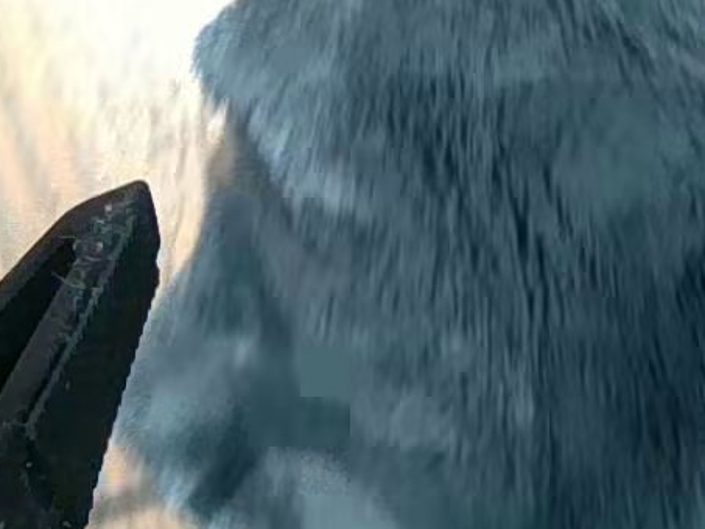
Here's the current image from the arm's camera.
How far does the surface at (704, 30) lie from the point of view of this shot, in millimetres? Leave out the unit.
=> 152
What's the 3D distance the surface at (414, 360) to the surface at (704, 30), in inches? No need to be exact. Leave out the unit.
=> 3
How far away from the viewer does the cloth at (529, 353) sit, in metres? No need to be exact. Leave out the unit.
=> 0.14
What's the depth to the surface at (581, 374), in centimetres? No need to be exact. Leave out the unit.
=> 13
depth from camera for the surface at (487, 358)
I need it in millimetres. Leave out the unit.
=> 140
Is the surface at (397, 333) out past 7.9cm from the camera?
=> yep
